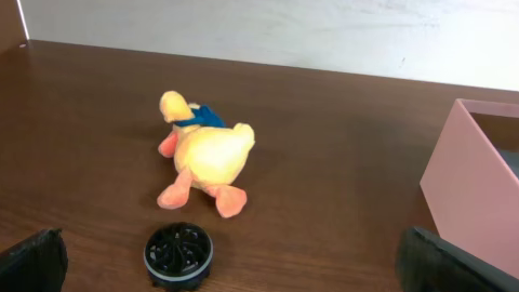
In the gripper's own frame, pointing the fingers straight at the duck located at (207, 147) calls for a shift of 2.4cm left and 9.0cm down.
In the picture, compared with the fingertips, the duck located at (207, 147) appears higher.
